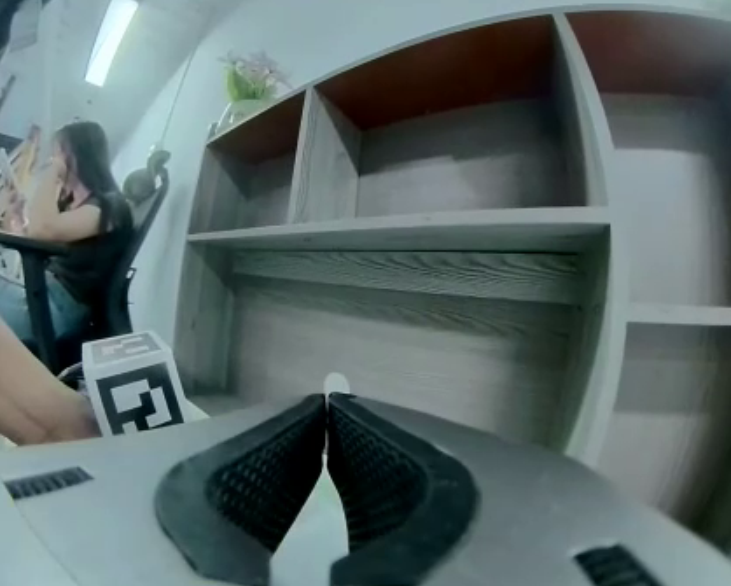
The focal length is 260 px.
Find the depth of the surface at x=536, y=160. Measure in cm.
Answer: 29.0
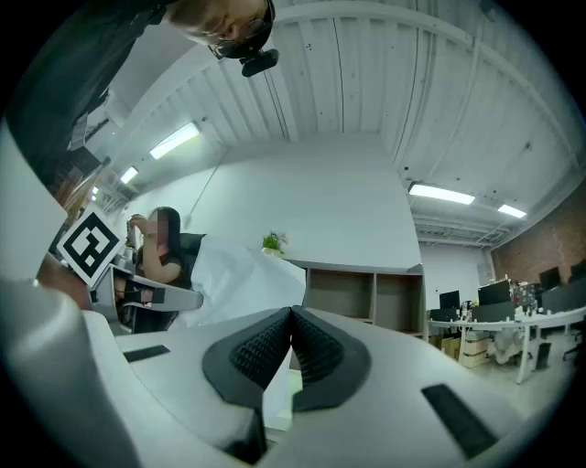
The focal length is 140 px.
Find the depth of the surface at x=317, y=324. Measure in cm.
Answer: 7.8
